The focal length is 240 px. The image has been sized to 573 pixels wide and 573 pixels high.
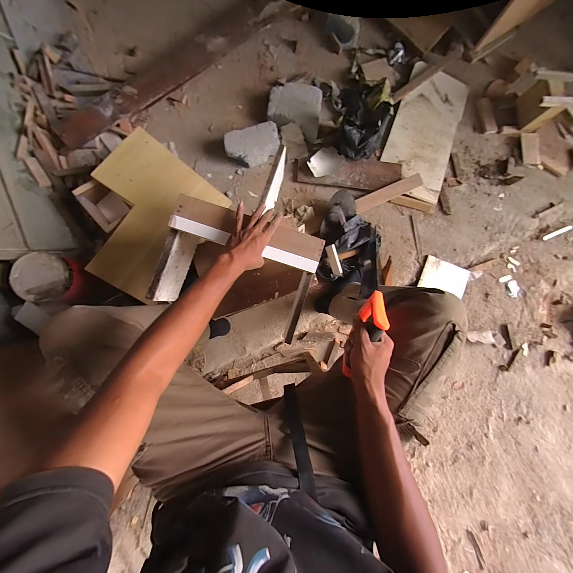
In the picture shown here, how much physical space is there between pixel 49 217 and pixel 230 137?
2.248ft

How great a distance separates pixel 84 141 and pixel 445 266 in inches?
57.21

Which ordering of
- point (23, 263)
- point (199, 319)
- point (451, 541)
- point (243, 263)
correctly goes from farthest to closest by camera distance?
point (451, 541), point (23, 263), point (243, 263), point (199, 319)

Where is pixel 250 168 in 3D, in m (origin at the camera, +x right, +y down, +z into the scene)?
(-0.142, -0.466, 0.951)

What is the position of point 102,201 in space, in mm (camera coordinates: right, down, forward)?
(-673, -310, 881)

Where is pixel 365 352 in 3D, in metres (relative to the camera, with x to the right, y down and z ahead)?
(0.127, 0.105, 0.387)

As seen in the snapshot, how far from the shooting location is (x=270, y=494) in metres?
0.313

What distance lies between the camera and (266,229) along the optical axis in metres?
0.520

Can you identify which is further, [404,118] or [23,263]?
[404,118]

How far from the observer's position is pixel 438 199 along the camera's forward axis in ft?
3.222

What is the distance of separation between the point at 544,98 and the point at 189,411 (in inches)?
58.85

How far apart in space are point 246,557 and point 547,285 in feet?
4.667

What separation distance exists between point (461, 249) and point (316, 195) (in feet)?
2.071

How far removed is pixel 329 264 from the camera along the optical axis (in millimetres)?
892

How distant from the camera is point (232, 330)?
905mm

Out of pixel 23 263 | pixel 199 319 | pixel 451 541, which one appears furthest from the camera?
pixel 451 541

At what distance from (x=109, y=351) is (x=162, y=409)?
15.2 cm

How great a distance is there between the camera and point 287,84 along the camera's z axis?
0.927 meters

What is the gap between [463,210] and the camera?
3.267 feet

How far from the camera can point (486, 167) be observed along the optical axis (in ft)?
3.323

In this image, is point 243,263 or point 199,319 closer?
point 199,319

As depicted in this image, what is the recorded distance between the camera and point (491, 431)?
0.978 metres

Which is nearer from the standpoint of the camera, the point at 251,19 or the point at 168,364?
the point at 168,364
